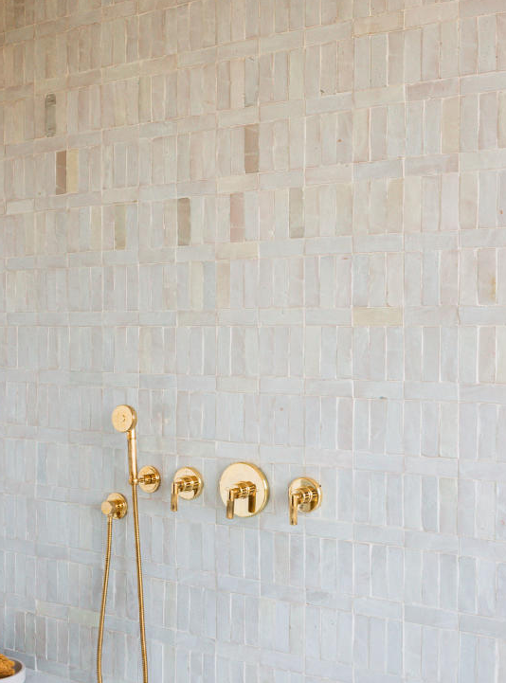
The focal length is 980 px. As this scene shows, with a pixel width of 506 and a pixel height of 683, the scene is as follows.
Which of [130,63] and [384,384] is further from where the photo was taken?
[130,63]

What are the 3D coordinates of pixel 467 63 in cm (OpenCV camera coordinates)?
(45, -58, 210)

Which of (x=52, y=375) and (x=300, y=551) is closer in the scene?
(x=300, y=551)

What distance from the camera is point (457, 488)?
6.83 feet

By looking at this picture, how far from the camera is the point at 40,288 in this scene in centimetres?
272

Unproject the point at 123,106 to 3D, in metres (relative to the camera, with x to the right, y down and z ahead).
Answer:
(-0.34, -0.61, 2.58)

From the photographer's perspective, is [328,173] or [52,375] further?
[52,375]

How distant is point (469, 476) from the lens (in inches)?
81.5

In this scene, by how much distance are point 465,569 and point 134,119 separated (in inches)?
54.7

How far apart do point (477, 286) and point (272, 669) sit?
1.01 m

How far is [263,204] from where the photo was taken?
2.34 m

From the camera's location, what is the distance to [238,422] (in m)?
2.36

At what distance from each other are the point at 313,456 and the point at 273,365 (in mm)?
235

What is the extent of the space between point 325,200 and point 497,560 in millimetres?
873

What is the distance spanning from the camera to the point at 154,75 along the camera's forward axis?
2.53 metres

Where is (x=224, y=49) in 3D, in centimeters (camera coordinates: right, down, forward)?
(-7, -71, 241)

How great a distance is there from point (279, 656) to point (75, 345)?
99 cm

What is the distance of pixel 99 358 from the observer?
8.55 ft

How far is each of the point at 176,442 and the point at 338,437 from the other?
45 centimetres

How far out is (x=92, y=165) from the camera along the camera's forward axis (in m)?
2.63

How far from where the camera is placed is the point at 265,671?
230 centimetres
